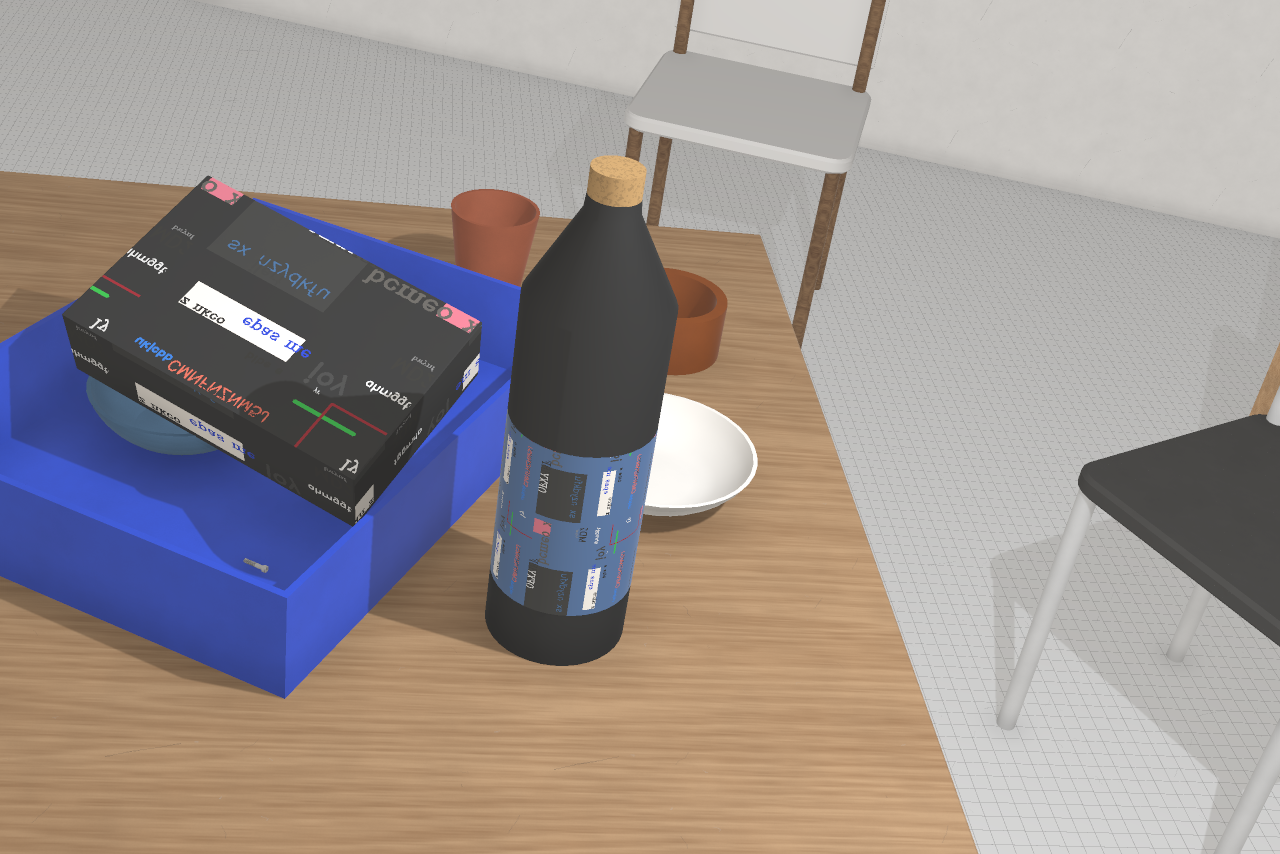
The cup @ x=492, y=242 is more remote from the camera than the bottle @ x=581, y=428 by 16 inches.
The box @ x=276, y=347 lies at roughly 40 inches from the camera.
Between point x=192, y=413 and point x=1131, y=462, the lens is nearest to point x=192, y=413.
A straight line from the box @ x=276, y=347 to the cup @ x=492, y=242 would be 12 inches long.
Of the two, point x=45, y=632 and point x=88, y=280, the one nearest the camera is point x=45, y=632.
